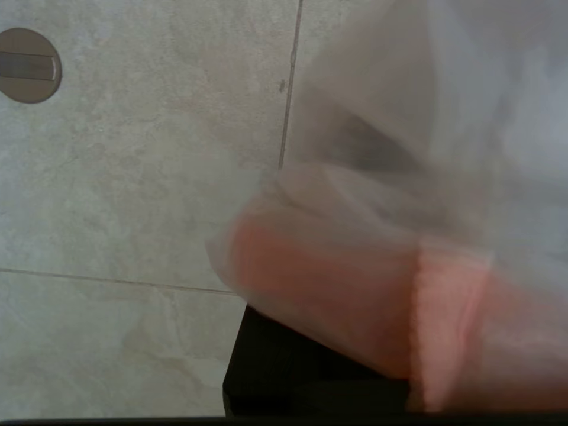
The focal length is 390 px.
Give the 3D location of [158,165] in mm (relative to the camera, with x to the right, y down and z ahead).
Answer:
(-113, -43, 348)

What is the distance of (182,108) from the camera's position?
1.123ft

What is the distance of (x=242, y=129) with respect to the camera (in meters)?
0.345

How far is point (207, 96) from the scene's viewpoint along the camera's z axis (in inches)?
13.45

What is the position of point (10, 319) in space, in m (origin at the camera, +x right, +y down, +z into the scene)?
(-0.263, 0.103, 0.371)

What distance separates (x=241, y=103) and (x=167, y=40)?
0.270 ft

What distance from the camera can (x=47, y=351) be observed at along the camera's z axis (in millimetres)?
376

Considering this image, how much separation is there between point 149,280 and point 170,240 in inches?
1.77

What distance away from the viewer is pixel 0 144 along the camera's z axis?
347 mm

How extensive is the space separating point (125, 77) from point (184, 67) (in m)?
0.053

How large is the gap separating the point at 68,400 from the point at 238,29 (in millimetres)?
393

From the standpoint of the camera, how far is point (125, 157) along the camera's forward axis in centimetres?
34.7

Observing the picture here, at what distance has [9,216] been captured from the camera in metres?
0.356

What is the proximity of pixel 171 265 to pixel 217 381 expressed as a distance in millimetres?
128

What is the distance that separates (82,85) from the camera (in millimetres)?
339

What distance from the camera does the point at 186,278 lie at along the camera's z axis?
1.193ft

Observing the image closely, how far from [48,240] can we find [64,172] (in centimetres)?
6.6

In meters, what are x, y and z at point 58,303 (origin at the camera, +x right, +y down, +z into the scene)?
(-0.215, 0.086, 0.368)
